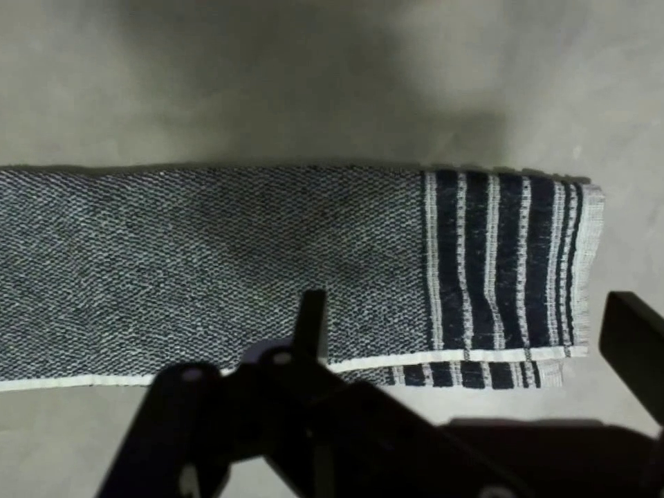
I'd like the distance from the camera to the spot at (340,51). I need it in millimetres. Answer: 321 mm
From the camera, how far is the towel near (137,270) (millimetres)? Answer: 336 mm
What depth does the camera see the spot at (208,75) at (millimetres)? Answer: 332 mm
